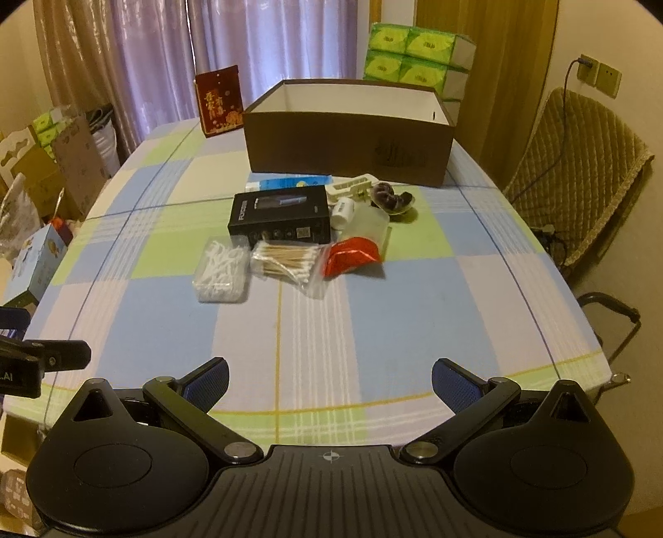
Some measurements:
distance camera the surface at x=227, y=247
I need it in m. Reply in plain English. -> The depth of the surface at x=227, y=247 is 0.364 m.
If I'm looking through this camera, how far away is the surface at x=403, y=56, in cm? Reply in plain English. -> The camera is separated from the surface at x=403, y=56 by 58.2 cm.
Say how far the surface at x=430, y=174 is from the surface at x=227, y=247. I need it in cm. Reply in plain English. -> The distance of the surface at x=430, y=174 from the surface at x=227, y=247 is about 34.0 cm.
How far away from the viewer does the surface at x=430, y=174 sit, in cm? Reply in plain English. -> Along the camera's viewing axis, the surface at x=430, y=174 is 47.2 cm out.
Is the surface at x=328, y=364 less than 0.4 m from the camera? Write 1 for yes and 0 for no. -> 1
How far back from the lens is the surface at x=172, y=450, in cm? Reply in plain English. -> The surface at x=172, y=450 sits 5.2 cm from the camera.
